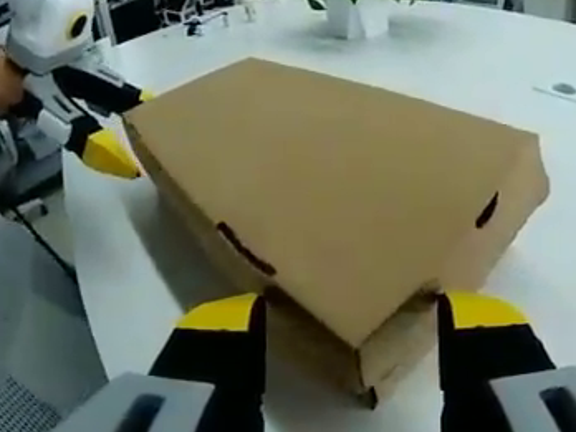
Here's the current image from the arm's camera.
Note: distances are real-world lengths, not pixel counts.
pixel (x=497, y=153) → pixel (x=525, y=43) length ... 625 mm
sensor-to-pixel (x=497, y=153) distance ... 135 mm
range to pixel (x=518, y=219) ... 145 mm
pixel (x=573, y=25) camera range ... 603 mm
